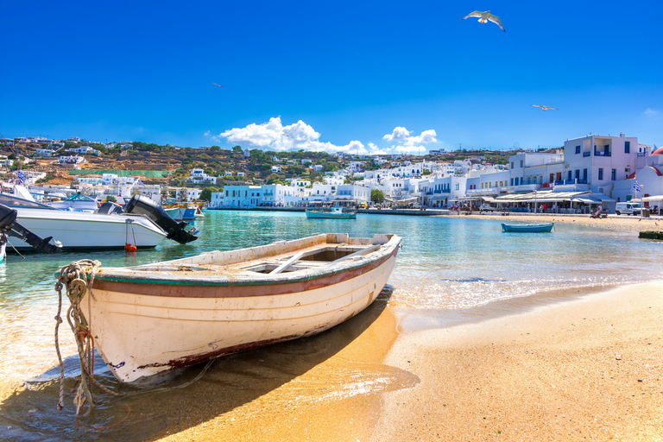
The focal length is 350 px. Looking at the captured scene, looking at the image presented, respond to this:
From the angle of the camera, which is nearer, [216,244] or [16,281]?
[16,281]

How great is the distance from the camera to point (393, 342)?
16.8 ft

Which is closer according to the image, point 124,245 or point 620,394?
point 620,394

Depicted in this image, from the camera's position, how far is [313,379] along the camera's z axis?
3.96 metres

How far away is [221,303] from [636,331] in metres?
5.69

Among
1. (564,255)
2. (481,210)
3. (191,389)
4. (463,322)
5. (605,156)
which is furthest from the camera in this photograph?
(481,210)

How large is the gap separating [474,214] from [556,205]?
1072 cm

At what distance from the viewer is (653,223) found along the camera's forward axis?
101 ft

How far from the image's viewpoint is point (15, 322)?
5.65 metres

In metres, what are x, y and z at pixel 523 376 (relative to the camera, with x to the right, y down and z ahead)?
(2.09, 1.70, 3.87)

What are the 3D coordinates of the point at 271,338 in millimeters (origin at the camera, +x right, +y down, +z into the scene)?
(-716, 1405, 4227)

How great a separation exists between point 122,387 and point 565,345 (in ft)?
17.7

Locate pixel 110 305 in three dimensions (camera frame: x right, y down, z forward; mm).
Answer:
(-1996, 759, 3195)

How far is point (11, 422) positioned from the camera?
3.15m

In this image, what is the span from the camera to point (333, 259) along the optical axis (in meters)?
8.46

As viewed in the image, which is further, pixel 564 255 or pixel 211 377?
pixel 564 255

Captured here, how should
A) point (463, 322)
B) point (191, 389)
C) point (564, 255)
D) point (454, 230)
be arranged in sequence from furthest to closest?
point (454, 230), point (564, 255), point (463, 322), point (191, 389)

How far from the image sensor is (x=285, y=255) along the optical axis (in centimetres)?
723

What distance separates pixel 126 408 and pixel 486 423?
3282 millimetres

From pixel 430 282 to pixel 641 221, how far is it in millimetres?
35395

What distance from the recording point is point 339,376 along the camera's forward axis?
159 inches

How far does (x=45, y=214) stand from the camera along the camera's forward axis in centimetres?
1273

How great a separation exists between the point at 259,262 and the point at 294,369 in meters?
2.62
